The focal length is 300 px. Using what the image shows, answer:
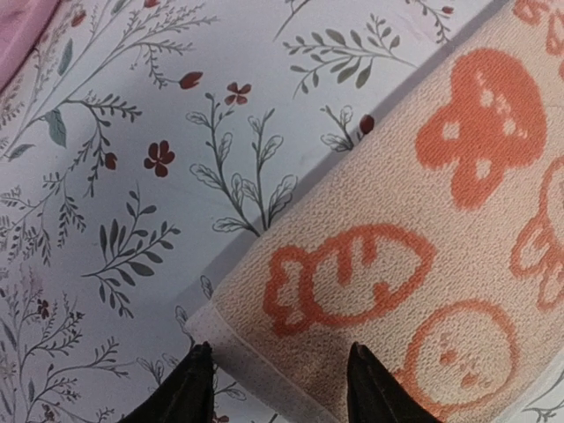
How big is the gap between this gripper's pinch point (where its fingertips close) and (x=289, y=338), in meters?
0.010

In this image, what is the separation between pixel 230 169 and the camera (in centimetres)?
12.0

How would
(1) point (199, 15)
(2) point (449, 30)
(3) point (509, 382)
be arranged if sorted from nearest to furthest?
(3) point (509, 382)
(2) point (449, 30)
(1) point (199, 15)

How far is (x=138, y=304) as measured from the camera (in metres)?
0.125

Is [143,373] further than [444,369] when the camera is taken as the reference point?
Yes

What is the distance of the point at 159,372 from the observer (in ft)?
0.397

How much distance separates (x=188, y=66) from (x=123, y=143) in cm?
4.9

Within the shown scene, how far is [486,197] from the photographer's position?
0.092 meters

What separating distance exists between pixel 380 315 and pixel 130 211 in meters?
0.115

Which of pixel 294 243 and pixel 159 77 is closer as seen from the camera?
pixel 294 243

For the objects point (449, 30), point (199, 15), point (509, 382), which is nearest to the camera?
point (509, 382)

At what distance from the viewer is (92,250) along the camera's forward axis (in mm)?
133

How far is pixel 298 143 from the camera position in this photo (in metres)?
0.115

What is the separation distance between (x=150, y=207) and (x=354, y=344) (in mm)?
101

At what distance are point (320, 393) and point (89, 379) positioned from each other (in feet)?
0.436

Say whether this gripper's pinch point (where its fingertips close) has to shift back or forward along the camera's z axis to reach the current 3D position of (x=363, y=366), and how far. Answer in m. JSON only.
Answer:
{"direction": "back", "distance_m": 0.018}

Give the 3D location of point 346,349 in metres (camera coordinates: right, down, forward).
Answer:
(0.024, 0.051, 0.098)

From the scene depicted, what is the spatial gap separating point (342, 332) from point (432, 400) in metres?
0.049

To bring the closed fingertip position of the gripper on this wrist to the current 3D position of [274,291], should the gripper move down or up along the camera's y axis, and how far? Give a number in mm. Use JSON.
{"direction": "up", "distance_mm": 22}

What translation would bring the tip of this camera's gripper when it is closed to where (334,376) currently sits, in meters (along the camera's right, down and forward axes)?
(0.020, 0.011, 0.005)

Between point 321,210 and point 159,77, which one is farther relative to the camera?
point 159,77

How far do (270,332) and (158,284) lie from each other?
56 millimetres

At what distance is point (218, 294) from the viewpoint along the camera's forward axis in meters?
0.107

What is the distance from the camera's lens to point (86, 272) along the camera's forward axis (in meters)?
0.133

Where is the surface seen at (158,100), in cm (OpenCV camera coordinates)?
(-5.8, -5.1, 13.1)

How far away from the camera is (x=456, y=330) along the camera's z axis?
91 mm

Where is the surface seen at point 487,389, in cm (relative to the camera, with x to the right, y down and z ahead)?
(8.3, 7.2, 8.4)
